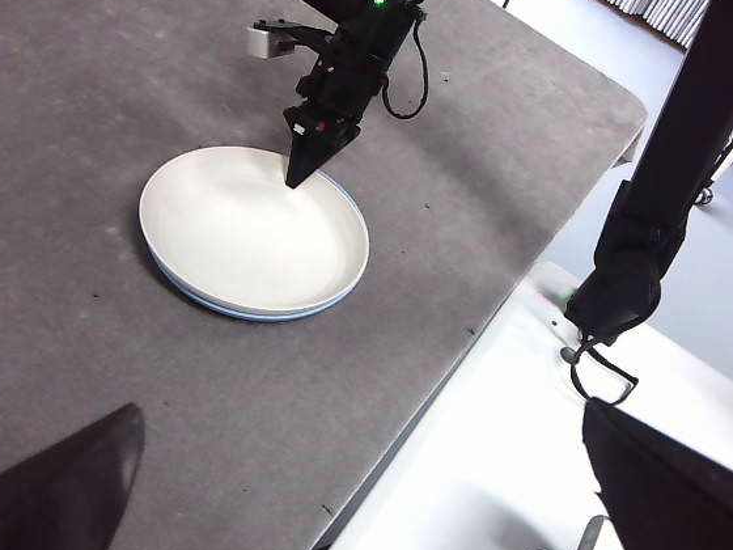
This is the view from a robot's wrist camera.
From the camera's point of view, is the point at x=685, y=542 or the point at x=210, y=42 farther away? the point at x=210, y=42
Is the point at x=555, y=70 nearer to the camera than the point at x=313, y=355, or the other way round? the point at x=313, y=355
Using depth, how far is the point at x=381, y=293 from the point at x=288, y=118 in centimetres? No need to be exact. about 19 centimetres
Guess how far the point at x=509, y=392 is from the lens. (Unit: centimetres) No need to be exact. about 53 centimetres
